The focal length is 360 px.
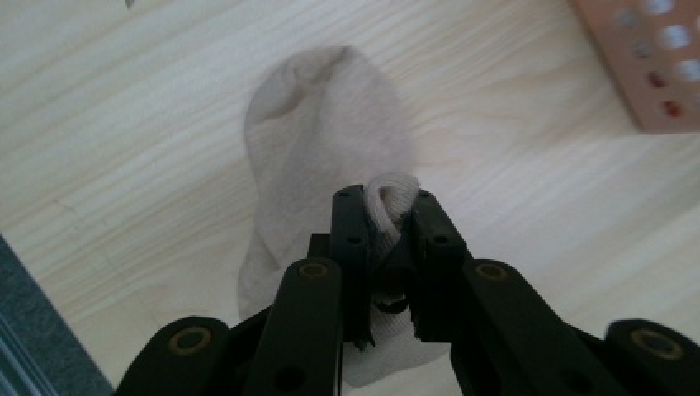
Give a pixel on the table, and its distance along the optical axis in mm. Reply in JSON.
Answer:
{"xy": [527, 207], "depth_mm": 181}

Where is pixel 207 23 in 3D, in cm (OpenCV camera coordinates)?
(-6.5, -8.0, 16.4)

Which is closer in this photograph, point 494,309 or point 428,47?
point 494,309

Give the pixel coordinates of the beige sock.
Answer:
(326, 147)

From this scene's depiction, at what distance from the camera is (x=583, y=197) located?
0.182m

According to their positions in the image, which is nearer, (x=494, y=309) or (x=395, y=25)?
(x=494, y=309)

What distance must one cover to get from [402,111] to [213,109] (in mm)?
89

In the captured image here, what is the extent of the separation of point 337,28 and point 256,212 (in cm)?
9.5

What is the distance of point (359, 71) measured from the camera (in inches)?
6.33

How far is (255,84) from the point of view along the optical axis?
167 millimetres

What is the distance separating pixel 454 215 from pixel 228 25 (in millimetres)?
141

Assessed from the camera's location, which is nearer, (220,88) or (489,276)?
(489,276)

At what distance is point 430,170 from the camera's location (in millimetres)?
176

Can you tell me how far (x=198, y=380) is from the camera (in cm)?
5.0

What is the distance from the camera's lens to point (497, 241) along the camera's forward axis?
0.181m

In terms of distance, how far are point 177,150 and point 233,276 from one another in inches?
2.58

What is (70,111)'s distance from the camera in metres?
0.163

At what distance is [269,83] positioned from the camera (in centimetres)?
16.7

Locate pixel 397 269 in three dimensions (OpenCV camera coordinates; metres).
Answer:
(0.012, 0.017, 0.085)
